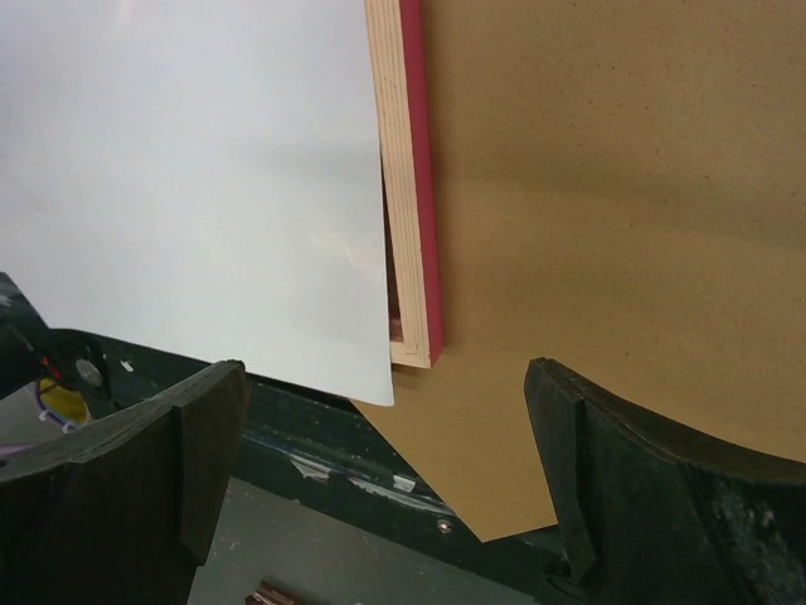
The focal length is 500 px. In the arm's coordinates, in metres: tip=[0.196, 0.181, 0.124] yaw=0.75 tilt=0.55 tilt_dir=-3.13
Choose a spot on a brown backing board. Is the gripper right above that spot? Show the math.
Brown backing board: pixel (620, 139)
Going straight down, the gripper lands at: (484, 246)
Gap right in the picture ≈ 0.051 m
Gap up in the picture ≈ 0.052 m
Picture right, in the arm's axes = (cos(yaw), sin(yaw)) = (cos(0.75), sin(0.75)) = (0.732, 0.682)
Picture up, in the arm's axes = (-sin(yaw), cos(yaw)) = (-0.682, 0.732)
Move = gap right · picture right + gap up · picture up = 0.051 · (0.732, 0.682) + 0.052 · (-0.682, 0.732) = (0.002, 0.073) m
New position = tip + move = (0.196, 0.181) + (0.002, 0.073) = (0.198, 0.254) m
Distance to move = √(0.002² + 0.073²) = 0.073 m
Lined up (within 0.02 m)? 0.073 ≥ 0.02, so no
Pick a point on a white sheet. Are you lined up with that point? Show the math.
White sheet: pixel (192, 207)
Going straight down, the gripper lands at: (484, 246)
Gap right in the picture ≈ -0.178 m
Gap up in the picture ≈ -0.002 m
Picture right, in the arm's axes = (cos(yaw), sin(yaw)) = (cos(0.75), sin(0.75)) = (0.732, 0.682)
Picture up, in the arm's axes = (-sin(yaw), cos(yaw)) = (-0.682, 0.732)
Move = gap right · picture right + gap up · picture up = -0.178 · (0.732, 0.682) + (-0.002) · (-0.682, 0.732) = (-0.129, -0.123) m
New position = tip + move = (0.196, 0.181) + (-0.129, -0.123) = (0.067, 0.058) m
Distance to move = √((-0.129)² + (-0.123)²) = 0.178 m
Lined up (within 0.02 m)? 0.178 ≥ 0.02, so no
